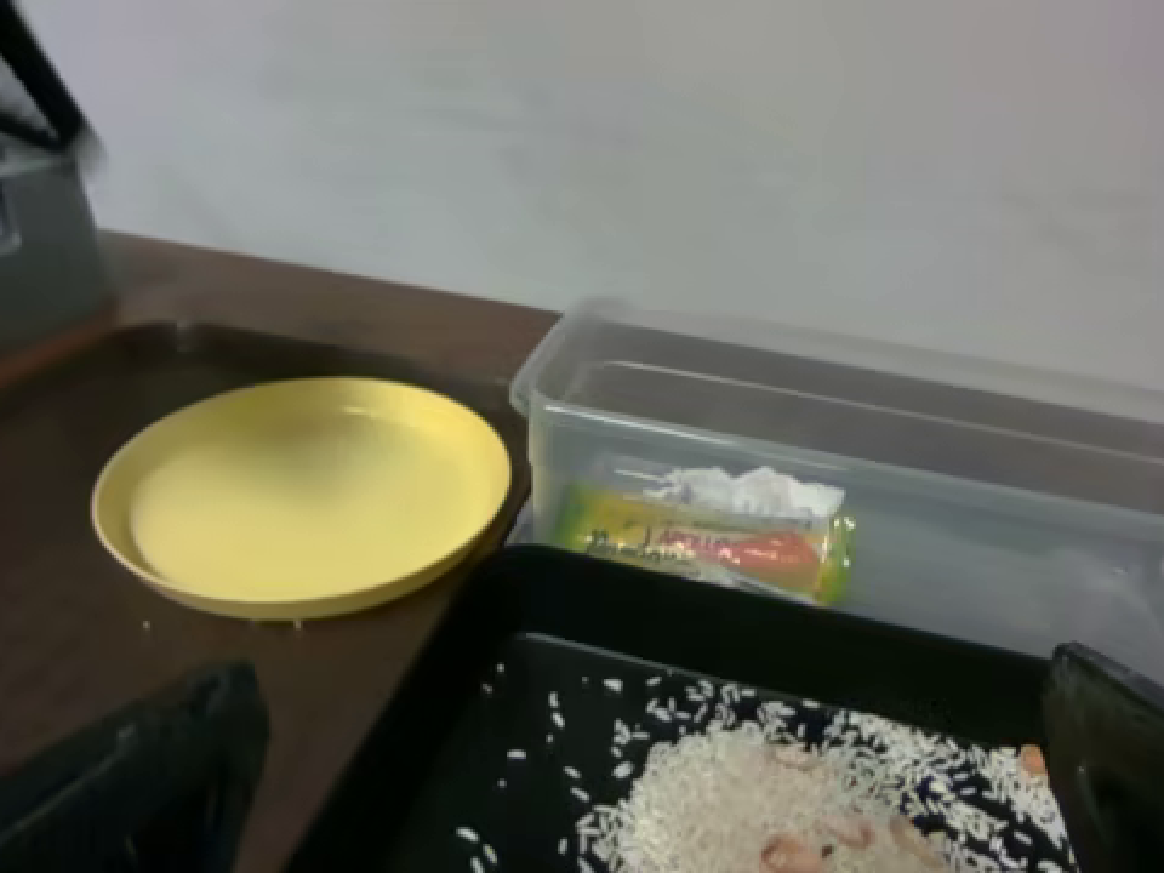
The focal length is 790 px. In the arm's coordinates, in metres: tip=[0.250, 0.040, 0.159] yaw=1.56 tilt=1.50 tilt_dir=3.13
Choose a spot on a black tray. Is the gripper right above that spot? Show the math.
Black tray: pixel (563, 617)
Going straight down, the gripper lands: below the picture
Offset right in the picture ≈ -0.019 m
Offset up in the picture ≈ 0.181 m
Picture right, in the arm's axes = (cos(yaw), sin(yaw)) = (cos(1.56), sin(1.56)) = (0.011, 1.000)
Picture up, in the arm's axes = (-sin(yaw), cos(yaw)) = (-1.000, 0.011)
Move = offset right * picture right + offset up * picture up = -0.019 * (0.011, 1.000) + 0.181 * (-1.000, 0.011) = (-0.181, -0.017) m
New position = tip + move = (0.250, 0.040) + (-0.181, -0.017) = (0.069, 0.023) m
Distance to move = sqrt((-0.181)^2 + (-0.017)^2) = 0.182 m
Lined up (within 0.02 m)? 0.182 >= 0.02, so no
